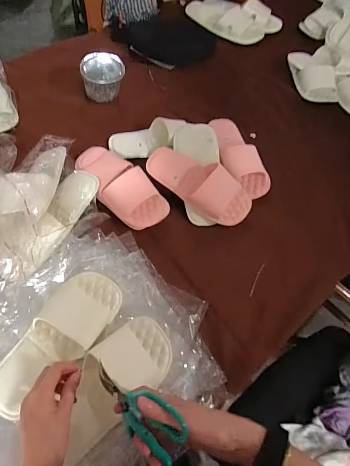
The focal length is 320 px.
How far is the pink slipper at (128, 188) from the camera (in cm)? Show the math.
Opposite edges: (86, 149), (159, 223)
Actual span across the view ≈ 22.4 cm
Span in the image = √((159 − 86)² + (223 − 149)²) = 104 px
Distance from the camera = focal length × actual span / span in the image = 320 × 22.4 / 104 = 68.9 cm
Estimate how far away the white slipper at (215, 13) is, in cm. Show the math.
Opposite edges: (193, 0), (261, 40)
Actual span across the view ≈ 26.2 cm
Span in the image = √((261 − 193)² + (40 − 0)²) = 79 px
Distance from the camera = focal length × actual span / span in the image = 320 × 26.2 / 79 = 106.1 cm
